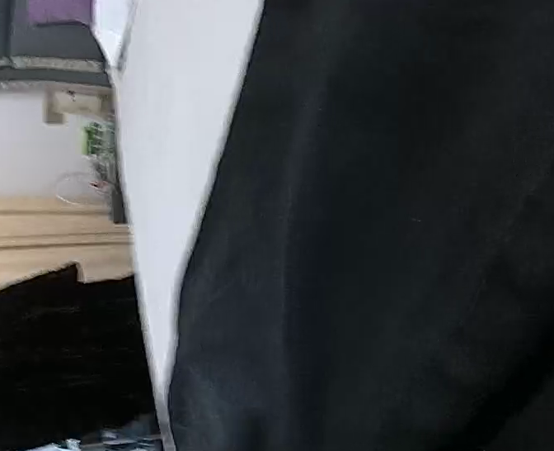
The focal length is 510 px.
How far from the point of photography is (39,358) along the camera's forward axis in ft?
4.54

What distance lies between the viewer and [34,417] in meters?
1.35

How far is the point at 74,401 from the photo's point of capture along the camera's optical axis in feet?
4.66

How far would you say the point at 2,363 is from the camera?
4.334 feet

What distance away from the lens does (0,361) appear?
1.32 meters

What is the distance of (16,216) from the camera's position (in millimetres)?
1992

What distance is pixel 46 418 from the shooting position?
1370 mm

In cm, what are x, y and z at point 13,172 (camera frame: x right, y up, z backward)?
(-118.3, 26.4, -206.3)

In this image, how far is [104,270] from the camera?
1.91 m

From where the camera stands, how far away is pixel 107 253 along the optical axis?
1.99m
